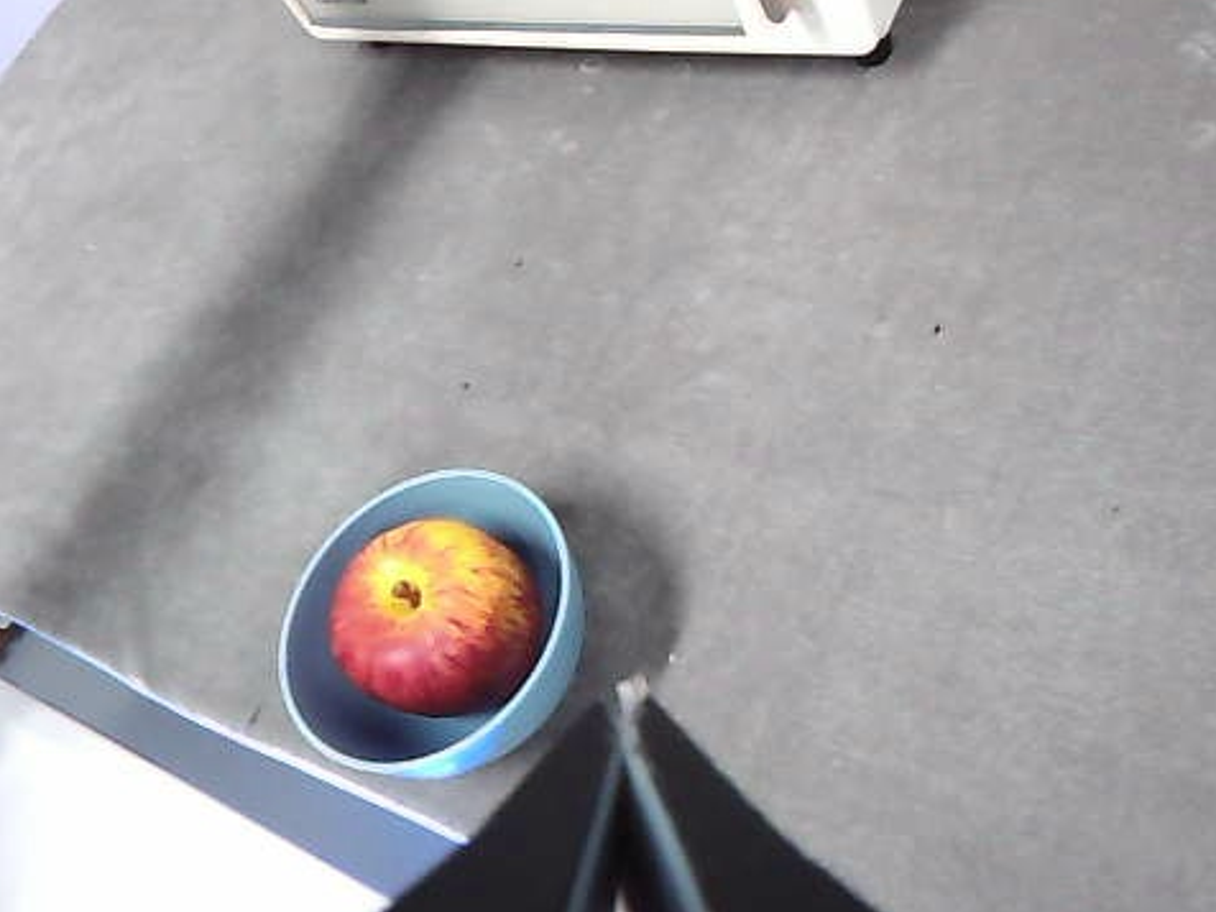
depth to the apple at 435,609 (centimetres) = 41
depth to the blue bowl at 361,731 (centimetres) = 43
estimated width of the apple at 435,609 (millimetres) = 77
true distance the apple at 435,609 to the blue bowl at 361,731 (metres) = 0.06
